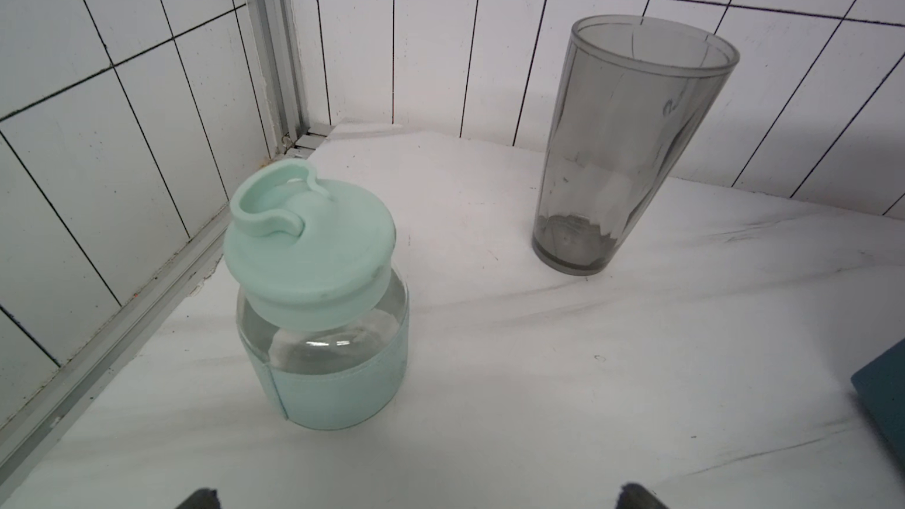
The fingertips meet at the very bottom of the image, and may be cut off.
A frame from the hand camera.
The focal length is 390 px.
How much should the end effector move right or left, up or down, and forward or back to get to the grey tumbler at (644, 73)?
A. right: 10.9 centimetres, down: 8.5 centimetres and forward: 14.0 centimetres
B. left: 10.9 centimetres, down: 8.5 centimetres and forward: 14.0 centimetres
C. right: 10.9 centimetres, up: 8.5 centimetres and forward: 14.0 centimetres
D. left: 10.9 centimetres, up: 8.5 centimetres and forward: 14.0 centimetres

C

